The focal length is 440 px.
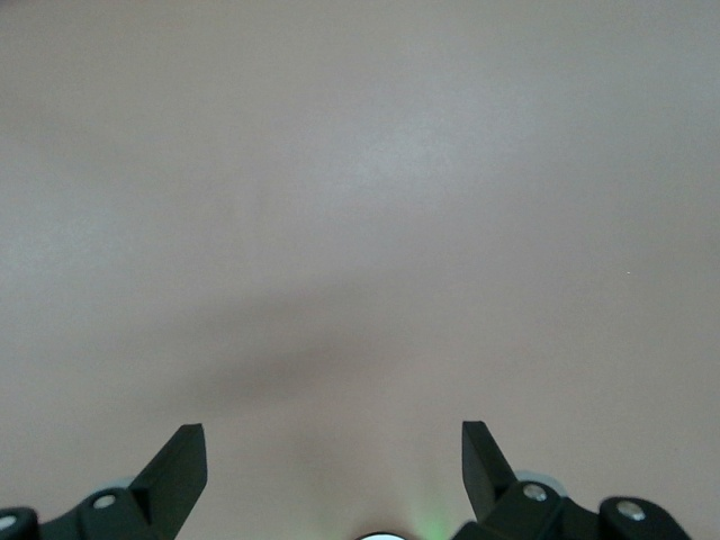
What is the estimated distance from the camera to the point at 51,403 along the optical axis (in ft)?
2.263

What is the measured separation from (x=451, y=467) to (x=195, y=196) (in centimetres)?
59.2

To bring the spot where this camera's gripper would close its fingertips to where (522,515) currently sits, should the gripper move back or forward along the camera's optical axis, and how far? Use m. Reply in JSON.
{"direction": "back", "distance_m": 0.067}

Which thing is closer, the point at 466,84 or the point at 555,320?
the point at 466,84

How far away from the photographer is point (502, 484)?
0.113 meters

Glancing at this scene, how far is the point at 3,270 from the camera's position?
658 millimetres

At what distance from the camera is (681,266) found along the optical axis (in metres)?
0.668

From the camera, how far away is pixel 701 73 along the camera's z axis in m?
0.627

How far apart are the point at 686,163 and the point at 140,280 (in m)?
0.846

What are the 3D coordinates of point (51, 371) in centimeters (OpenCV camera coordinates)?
(-49.3, 15.8, 68.2)

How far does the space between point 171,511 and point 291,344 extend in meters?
0.562

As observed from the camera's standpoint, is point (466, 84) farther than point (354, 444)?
No

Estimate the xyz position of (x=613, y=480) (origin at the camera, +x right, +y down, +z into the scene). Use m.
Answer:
(0.419, 0.349, 0.719)

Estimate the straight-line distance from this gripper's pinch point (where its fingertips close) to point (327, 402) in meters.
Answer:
0.554

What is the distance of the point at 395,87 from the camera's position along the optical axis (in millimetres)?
627

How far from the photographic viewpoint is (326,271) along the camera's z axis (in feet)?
2.181

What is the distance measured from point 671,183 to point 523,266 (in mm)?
251

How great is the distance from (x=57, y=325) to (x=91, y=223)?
0.172 metres

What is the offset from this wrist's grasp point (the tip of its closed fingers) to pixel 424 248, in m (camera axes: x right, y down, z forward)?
(0.105, -0.096, 0.497)

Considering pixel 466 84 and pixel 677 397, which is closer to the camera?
pixel 466 84

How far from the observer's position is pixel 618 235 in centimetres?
66.1

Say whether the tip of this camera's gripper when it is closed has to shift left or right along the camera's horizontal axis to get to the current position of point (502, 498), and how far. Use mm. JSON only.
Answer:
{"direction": "right", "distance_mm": 45}

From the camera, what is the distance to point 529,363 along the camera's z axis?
27.12 inches

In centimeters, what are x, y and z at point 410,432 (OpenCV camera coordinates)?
(7.7, 26.1, 70.4)

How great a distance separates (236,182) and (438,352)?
1.321ft
